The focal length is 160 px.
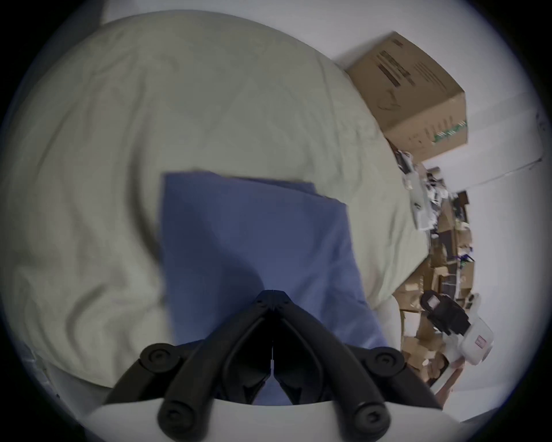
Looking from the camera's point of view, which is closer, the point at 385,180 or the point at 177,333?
the point at 177,333

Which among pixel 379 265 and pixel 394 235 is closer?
pixel 379 265

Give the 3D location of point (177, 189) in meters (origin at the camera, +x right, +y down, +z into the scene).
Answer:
(-0.088, -0.029, 0.127)

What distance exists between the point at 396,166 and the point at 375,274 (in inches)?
20.78

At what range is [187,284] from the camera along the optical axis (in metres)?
0.118

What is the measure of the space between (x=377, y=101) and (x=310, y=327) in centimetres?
95.0

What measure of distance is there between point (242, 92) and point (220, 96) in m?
0.042

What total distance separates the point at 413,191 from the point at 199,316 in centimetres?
86.7

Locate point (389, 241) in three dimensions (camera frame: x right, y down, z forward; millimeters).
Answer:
(274, 48, 333)

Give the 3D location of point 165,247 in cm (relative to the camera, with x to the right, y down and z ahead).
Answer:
(-9.3, 2.1, 11.6)

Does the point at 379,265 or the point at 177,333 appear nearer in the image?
the point at 177,333

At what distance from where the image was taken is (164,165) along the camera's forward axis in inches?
5.05

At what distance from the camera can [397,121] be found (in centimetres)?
49.8

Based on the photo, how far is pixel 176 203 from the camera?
125 millimetres

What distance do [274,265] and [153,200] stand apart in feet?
0.426

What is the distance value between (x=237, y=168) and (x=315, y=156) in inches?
5.36

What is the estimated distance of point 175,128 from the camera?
139 millimetres

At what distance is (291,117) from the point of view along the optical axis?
0.237 m

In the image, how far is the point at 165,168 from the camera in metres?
0.129

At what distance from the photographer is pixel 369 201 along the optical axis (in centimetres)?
30.9

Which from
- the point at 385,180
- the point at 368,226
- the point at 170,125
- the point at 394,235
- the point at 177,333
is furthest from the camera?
the point at 385,180

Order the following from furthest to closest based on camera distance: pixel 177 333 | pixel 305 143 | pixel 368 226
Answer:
pixel 368 226, pixel 305 143, pixel 177 333

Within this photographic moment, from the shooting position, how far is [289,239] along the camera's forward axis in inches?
6.57
